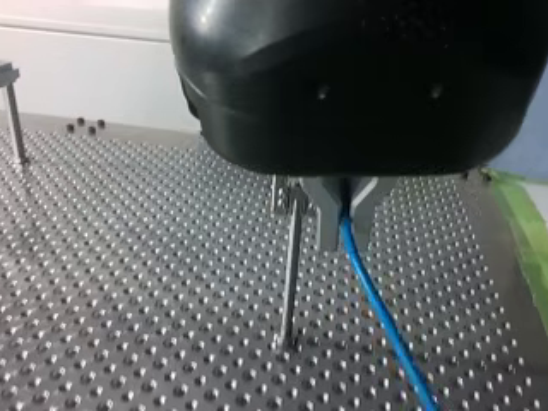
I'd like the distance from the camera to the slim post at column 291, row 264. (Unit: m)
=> Around 0.345 metres
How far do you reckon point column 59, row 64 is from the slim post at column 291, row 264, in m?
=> Around 1.052 metres
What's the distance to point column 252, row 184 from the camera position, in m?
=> Around 0.609 metres
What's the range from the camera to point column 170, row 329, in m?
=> Around 0.380 metres
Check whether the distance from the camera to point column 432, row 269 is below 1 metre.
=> Yes
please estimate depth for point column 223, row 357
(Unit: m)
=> Around 0.359 metres
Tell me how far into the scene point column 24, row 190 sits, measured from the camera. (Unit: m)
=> Around 0.559 metres
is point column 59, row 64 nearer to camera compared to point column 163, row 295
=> No
